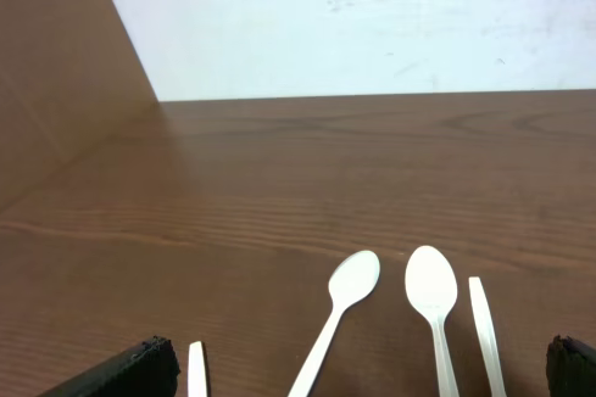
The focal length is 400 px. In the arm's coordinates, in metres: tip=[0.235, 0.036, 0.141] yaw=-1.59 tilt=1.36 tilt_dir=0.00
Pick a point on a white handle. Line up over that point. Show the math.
White handle: at (307, 376)
Spot straight below the gripper: below the picture
Error right in the picture ~ -0.049 m
Error up in the picture ~ 0.086 m
Picture right, in the arm's axes = (cos(yaw), sin(yaw)) = (cos(-1.59), sin(-1.59)) = (-0.019, -1.000)
Picture up, in the arm's axes = (-sin(yaw), cos(yaw)) = (1.000, -0.019)
Move = error right * picture right + error up * picture up = -0.049 * (-0.019, -1.000) + 0.086 * (1.000, -0.019) = (0.087, 0.047) m
New position = tip + move = (0.235, 0.036) + (0.087, 0.047) = (0.322, 0.083) m
Length of the move = sqrt(0.087**2 + 0.047**2) = 0.099 m
Lined up already (within 0.02 m)? 0.099 >= 0.02, so no
